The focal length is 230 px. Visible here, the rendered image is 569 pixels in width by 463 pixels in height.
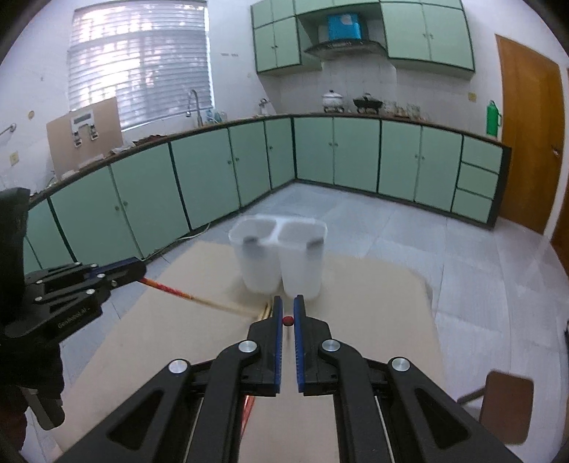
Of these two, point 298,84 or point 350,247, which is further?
point 298,84

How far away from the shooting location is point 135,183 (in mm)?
1074

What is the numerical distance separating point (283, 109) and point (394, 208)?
1.802 m

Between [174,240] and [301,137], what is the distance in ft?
4.807

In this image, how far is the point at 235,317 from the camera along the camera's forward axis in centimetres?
33.9

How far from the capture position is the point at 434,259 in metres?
1.082

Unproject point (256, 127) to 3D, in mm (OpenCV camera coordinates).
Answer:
(-226, -840, 1677)

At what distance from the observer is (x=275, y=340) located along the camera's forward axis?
0.287 feet

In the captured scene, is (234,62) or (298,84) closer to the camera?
(234,62)

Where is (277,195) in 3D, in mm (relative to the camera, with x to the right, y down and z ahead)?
(-62, -322, 2043)

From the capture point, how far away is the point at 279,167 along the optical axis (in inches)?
80.23

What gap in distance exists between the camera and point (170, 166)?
1228 millimetres

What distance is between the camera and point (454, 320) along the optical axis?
0.720 metres

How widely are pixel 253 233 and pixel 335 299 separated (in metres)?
0.171

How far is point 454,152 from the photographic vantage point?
1238mm

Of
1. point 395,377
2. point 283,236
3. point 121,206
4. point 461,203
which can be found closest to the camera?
point 395,377

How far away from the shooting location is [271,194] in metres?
2.093

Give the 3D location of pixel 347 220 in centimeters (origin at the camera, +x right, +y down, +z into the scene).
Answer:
(44.3, -8.1, 154.3)

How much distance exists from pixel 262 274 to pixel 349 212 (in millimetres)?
1424

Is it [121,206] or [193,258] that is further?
[121,206]

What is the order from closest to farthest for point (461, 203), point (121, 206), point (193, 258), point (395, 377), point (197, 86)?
1. point (395, 377)
2. point (193, 258)
3. point (121, 206)
4. point (461, 203)
5. point (197, 86)

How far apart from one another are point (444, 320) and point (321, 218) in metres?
1.070

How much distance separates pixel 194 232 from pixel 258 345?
1573 mm
